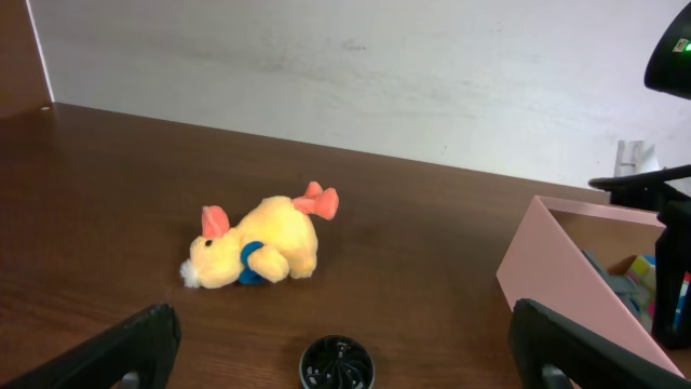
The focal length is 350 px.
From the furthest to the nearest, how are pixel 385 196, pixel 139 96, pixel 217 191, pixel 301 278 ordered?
1. pixel 139 96
2. pixel 385 196
3. pixel 217 191
4. pixel 301 278

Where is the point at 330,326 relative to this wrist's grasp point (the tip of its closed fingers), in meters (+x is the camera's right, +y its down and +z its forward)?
(-0.013, 0.076, 0.197)

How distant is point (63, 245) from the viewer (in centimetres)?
32.8

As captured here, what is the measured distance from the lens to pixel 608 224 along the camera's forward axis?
0.34 metres

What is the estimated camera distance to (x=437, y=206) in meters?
0.49

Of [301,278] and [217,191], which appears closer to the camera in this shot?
[301,278]

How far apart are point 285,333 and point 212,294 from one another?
0.08 m

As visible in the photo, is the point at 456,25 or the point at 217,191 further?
the point at 456,25

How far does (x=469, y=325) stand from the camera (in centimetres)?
31.6

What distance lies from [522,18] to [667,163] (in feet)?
1.22

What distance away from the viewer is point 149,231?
0.36 m

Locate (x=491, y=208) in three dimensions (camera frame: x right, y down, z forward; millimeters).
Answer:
(211, 19, 515)

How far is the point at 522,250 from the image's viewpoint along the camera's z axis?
34.0 cm

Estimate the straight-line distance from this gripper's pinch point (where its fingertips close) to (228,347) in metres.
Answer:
0.21

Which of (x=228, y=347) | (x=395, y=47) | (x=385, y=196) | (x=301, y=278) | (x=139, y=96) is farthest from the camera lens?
(x=139, y=96)

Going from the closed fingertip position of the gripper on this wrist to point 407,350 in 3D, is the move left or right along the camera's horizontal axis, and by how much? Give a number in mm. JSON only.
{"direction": "right", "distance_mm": 49}

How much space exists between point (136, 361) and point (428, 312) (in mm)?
283

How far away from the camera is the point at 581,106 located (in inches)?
22.26

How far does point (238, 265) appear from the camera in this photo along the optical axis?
0.30 m

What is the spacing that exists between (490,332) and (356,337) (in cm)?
12.4

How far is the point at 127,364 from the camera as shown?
0.07 meters

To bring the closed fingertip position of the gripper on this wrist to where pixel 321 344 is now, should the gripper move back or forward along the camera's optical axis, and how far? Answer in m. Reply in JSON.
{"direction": "forward", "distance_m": 0.153}

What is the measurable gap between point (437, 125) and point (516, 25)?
0.18m

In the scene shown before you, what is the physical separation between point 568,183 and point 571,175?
1.5 cm

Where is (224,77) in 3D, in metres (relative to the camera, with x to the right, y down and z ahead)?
(-0.208, -0.197, 0.584)

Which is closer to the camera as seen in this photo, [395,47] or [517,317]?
[517,317]

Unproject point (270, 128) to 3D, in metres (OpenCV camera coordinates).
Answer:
(-0.138, -0.119, 0.622)
